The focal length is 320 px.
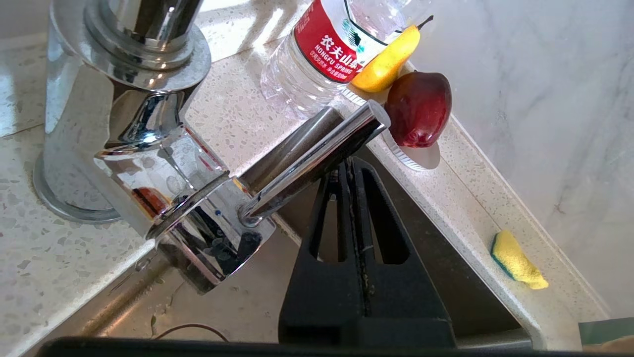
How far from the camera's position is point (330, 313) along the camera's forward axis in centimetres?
6.9

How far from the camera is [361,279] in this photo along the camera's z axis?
79 mm

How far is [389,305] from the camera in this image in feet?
0.230

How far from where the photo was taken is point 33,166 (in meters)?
0.203

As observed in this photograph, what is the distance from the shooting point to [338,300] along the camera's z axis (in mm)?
72

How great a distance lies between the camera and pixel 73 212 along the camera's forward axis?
8.35 inches

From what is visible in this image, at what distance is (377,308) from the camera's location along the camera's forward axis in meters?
0.069

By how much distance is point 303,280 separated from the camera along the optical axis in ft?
0.253
